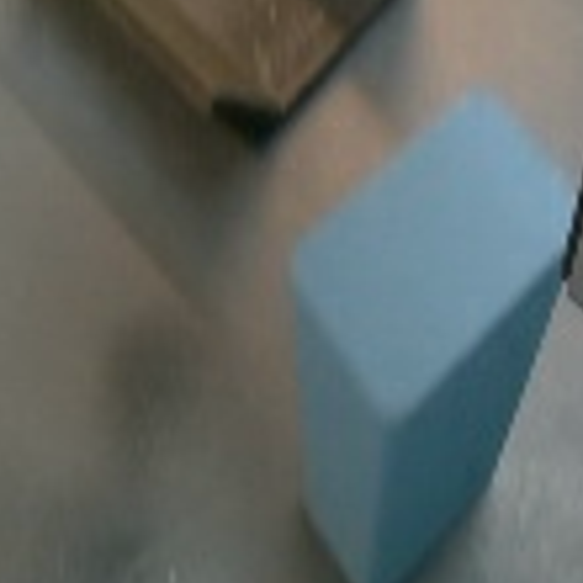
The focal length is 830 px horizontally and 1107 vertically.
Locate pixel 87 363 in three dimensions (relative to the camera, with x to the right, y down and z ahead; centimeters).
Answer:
(-6.1, 1.6, 25.7)

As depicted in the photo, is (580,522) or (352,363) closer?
(352,363)

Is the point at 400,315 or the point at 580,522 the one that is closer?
the point at 400,315

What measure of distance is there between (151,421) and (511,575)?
108mm

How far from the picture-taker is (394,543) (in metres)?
0.19

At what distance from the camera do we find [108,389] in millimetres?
253

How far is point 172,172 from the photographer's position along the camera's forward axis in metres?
0.28

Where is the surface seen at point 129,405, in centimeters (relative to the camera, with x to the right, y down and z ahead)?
(-4.7, 2.5, 25.1)

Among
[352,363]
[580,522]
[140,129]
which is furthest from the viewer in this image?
[140,129]

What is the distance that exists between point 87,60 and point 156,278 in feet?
0.24

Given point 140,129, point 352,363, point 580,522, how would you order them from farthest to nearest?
point 140,129 > point 580,522 > point 352,363

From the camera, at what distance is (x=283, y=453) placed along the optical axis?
24.4cm

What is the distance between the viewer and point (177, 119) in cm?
28.8

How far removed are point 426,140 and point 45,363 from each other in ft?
0.48

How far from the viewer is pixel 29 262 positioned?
0.886 feet

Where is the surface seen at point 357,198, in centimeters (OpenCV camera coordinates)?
(1.3, -1.3, 15.5)

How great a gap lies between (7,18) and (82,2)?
0.03m

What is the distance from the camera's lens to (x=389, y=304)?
147 millimetres

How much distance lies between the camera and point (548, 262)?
0.485 feet

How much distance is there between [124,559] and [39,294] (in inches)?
2.78

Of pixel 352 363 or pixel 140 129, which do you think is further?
pixel 140 129

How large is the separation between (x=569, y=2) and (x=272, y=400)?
0.527 feet

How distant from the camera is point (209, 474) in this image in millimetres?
242
